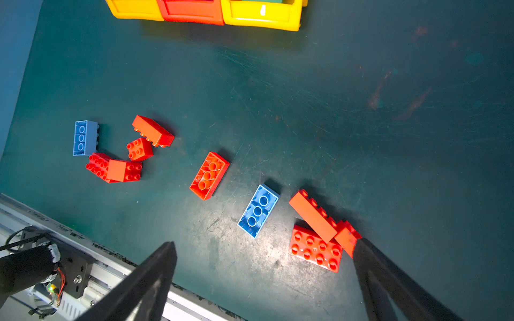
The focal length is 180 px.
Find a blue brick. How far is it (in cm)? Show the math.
Location: (265, 198)
Edge pixels: (248, 205), (267, 216)
Apparent span = sqrt((267 - 248)^2 + (216 - 205)^2) = 22 px
Physical span: about 3.2 cm
Distance = focal length * physical span / apparent span = 180 * 3.2 / 22 = 26.2 cm
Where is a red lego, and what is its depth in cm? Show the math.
Location: (215, 166)
Edge pixels: (198, 171), (219, 182)
Apparent span = sqrt((219 - 198)^2 + (182 - 171)^2) = 24 px
Physical span: about 3.8 cm
Distance = focal length * physical span / apparent span = 180 * 3.8 / 24 = 28.5 cm
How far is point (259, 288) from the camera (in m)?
0.266
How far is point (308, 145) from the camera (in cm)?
26.7
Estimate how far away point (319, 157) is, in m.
0.262
